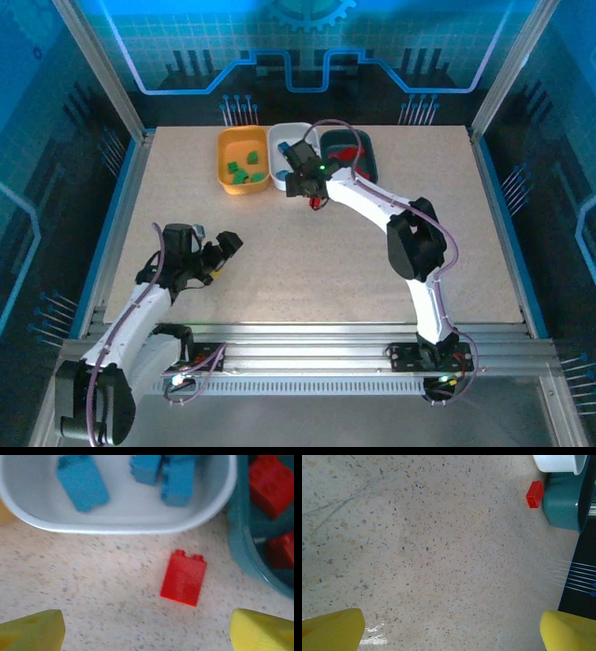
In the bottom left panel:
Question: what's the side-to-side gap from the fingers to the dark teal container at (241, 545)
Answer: About 6 cm to the right.

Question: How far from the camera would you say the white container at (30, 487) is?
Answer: 17 cm from the camera.

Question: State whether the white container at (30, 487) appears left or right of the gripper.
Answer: I'd say left.

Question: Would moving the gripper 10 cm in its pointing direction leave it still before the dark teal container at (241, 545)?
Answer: No

